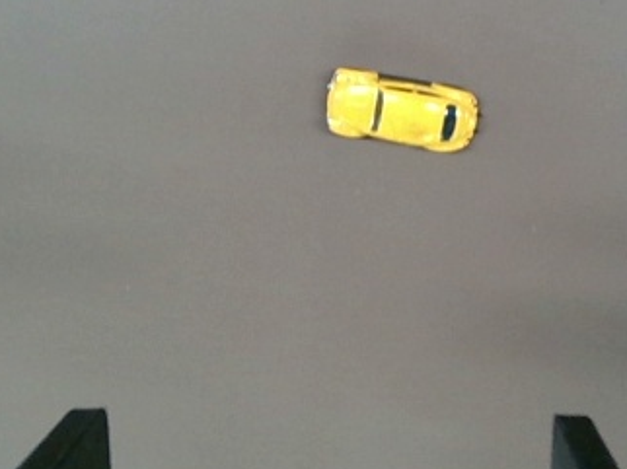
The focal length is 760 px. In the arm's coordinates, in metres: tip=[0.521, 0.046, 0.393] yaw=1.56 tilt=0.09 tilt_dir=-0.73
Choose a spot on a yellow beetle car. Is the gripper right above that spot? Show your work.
Yellow beetle car: pixel (413, 113)
Going straight down, the gripper lands at: (396, 146)
Error right in the picture: about 0.013 m
Error up in the picture: about 0.024 m
Picture right, in the arm's axes = (cos(yaw), sin(yaw)) = (cos(1.56), sin(1.56)) = (0.011, 1.000)
Picture up, in the arm's axes = (-sin(yaw), cos(yaw)) = (-1.000, 0.011)
Move = error right * picture right + error up * picture up = 0.013 * (0.011, 1.000) + 0.024 * (-1.000, 0.011) = (-0.024, 0.013) m
Target = tip + move = (0.521, 0.046) + (-0.024, 0.013) = (0.497, 0.059) m
Length of the move = sqrt((-0.024)^2 + 0.013^2) = 0.027 m
Lined up (within 0.02 m)? 0.027 >= 0.02, so no
